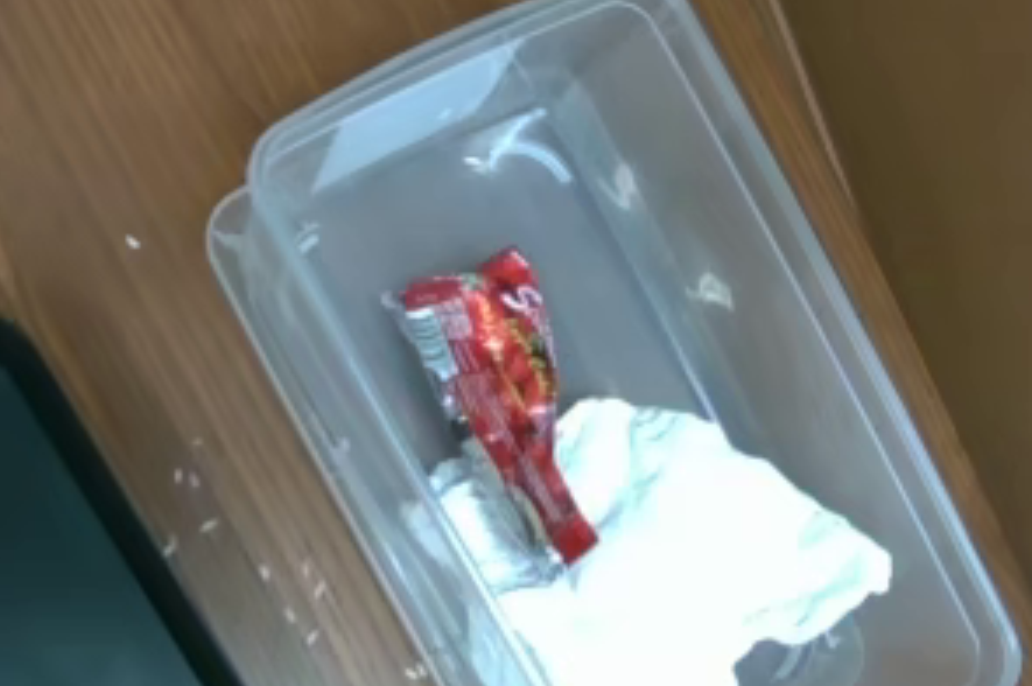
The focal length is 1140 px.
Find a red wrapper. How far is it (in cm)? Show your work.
Location: (474, 313)
Edges: (458, 273), (566, 562)
Apparent size = √((566 − 458)² + (562 − 273)²) = 309 px
True size ≈ 12.7 cm
Distance = focal length × true size ÷ apparent size = 1140 × 12.7 ÷ 309 = 46.9 cm
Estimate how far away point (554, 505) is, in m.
0.443
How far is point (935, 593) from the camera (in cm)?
46.5
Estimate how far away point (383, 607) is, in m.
0.471
